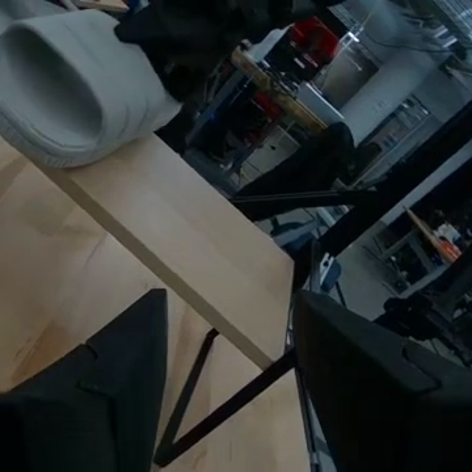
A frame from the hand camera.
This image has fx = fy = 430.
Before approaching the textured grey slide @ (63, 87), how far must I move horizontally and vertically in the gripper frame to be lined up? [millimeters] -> Left 93 mm / up 55 mm.
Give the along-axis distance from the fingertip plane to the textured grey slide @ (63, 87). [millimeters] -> 187 mm.
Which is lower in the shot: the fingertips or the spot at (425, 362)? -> The spot at (425, 362).
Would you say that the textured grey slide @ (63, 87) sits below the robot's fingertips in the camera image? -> No.
